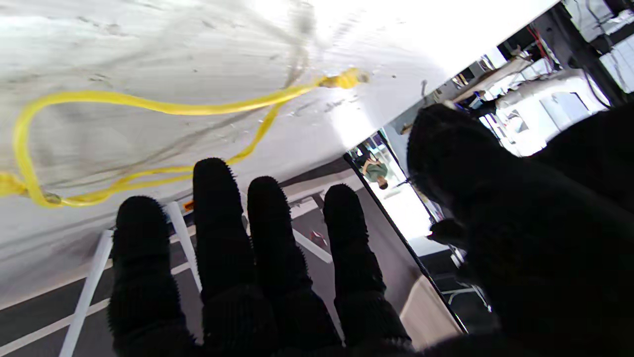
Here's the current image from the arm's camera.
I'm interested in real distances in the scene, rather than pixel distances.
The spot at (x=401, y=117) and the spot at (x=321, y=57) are 1.573 m apart.
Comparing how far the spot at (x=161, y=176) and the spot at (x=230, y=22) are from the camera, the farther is the spot at (x=161, y=176).
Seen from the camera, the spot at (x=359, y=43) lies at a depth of 0.252 m.
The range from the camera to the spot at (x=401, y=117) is 1.686 m.
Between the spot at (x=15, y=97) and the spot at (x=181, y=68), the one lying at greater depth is the spot at (x=181, y=68).
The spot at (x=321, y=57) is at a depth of 0.239 m.
